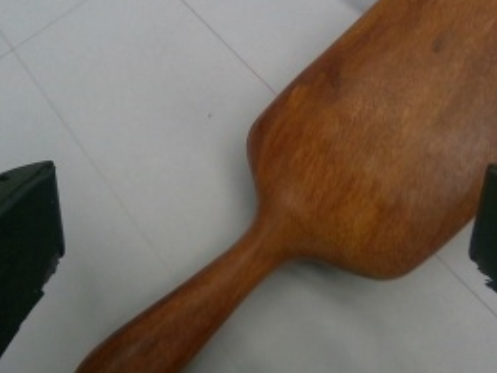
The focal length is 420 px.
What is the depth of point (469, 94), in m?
0.144
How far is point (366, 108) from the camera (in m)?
0.152
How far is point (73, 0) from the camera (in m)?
0.243
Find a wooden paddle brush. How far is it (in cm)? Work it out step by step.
Location: (406, 127)
Endpoints: (257, 123), (400, 274)
Size in pixels = √((400 - 257)² + (274 - 123)²) = 208 px
Real size ≈ 7.6 cm
Distance = focal length · real size / size in pixels = 420 · 7.6 / 208 = 15.3 cm
